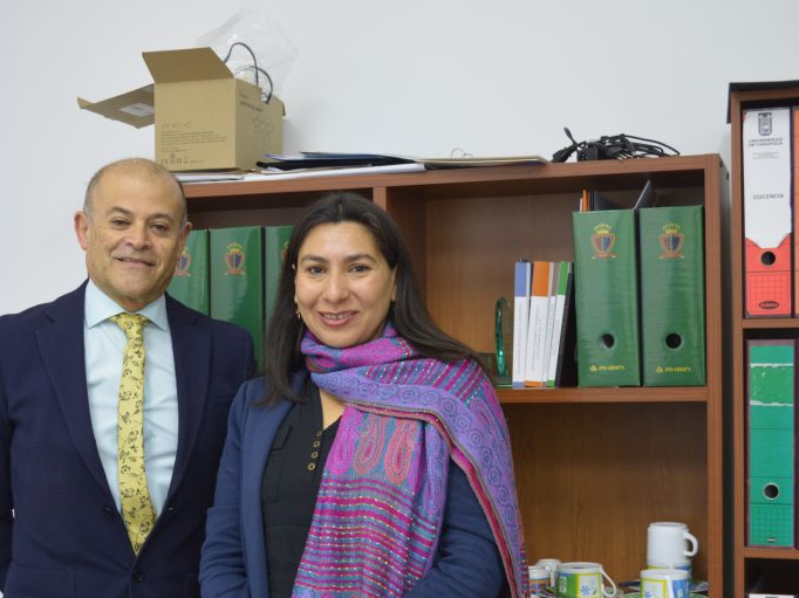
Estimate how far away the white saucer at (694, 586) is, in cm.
220.9
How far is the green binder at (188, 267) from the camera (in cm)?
232.0
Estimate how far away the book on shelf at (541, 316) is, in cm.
214.6
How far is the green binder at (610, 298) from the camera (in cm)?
206.4
